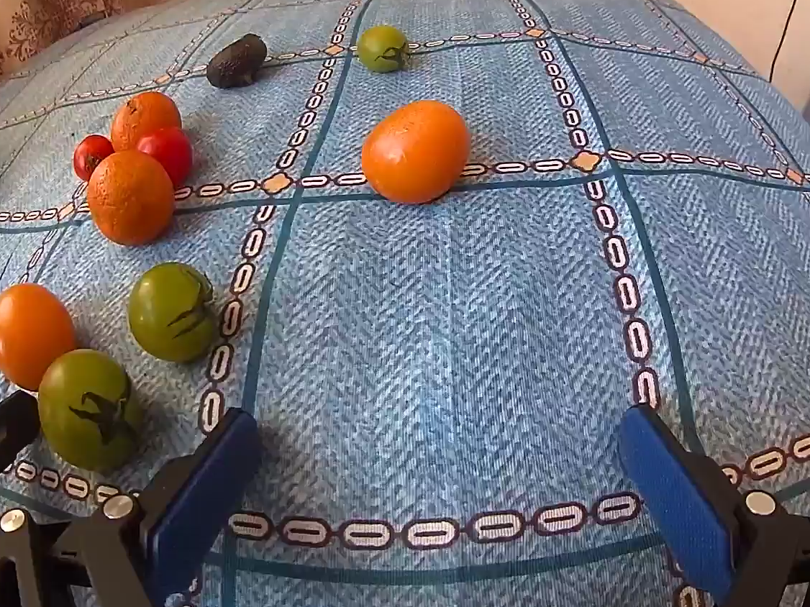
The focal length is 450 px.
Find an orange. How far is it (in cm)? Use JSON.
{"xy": [416, 153], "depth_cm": 14.1}
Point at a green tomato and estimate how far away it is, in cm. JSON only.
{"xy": [88, 409], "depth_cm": 8.5}
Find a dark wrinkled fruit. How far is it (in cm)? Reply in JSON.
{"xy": [236, 65], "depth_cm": 20.7}
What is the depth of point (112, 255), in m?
0.146
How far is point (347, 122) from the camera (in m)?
0.193
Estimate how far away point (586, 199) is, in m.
0.155
